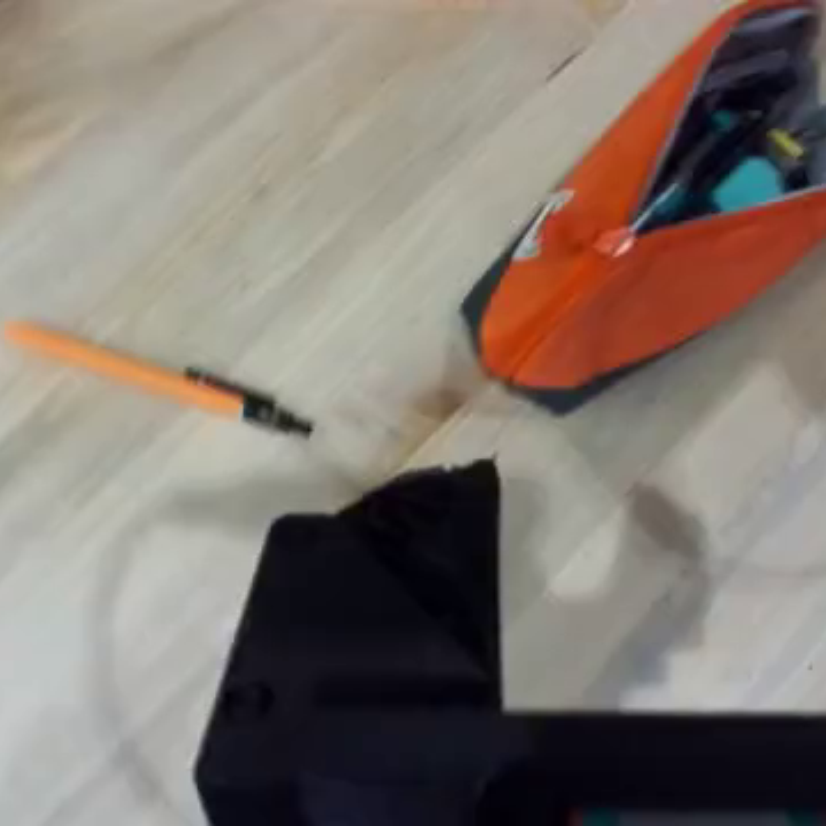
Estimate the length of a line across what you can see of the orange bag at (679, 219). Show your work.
Physical span ≈ 10.0 cm
Opposite edges: (606, 134), (748, 299)
Span in the image = √((748 - 606)² + (299 - 134)²) = 218 px
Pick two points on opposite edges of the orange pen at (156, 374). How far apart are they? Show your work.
Physical span ≈ 14.5 cm
Opposite edges: (8, 325), (313, 427)
Span in the image = √((313 - 8)² + (427 - 325)²) = 322 px
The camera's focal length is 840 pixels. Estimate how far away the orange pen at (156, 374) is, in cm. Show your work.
Depth = focal length × physical span / span in the image = 840 × 14.5 / 322 = 37.8 cm
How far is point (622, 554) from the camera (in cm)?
41.3
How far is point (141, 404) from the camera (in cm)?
39.0
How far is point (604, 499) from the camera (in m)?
0.416
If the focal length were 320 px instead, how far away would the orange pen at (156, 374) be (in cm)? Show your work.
Depth = focal length × physical span / span in the image = 320 × 14.5 / 322 = 14.4 cm
